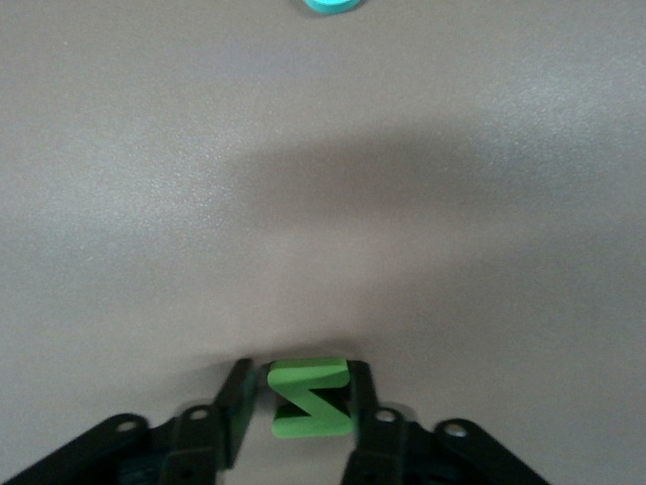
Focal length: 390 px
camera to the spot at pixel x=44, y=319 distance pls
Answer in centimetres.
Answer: 15.2 centimetres.
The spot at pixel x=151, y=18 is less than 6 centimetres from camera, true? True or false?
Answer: False.
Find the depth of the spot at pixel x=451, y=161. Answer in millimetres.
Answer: 144 millimetres.
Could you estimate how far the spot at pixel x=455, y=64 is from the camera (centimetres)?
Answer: 13.8 centimetres.
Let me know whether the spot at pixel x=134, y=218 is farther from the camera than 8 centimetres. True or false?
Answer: True.
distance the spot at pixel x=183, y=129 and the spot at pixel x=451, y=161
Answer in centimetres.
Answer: 9.9 centimetres.
